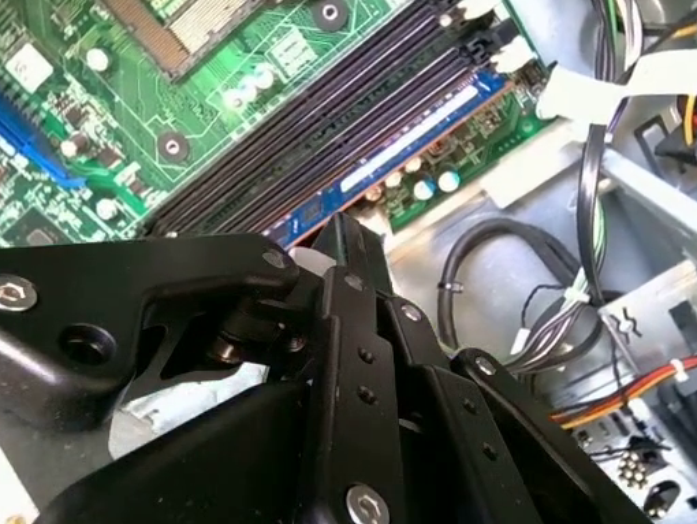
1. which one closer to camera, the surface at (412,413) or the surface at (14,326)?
surface at (14,326)
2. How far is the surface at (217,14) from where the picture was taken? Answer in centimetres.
17.9
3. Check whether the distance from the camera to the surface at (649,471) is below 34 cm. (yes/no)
Yes
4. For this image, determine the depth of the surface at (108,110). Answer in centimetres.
19.4
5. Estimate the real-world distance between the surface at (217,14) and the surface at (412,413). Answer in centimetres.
14.8
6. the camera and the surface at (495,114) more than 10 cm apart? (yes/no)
Yes
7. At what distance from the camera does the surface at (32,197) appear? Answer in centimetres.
20.8
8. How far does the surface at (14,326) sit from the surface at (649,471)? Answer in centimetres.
26.7
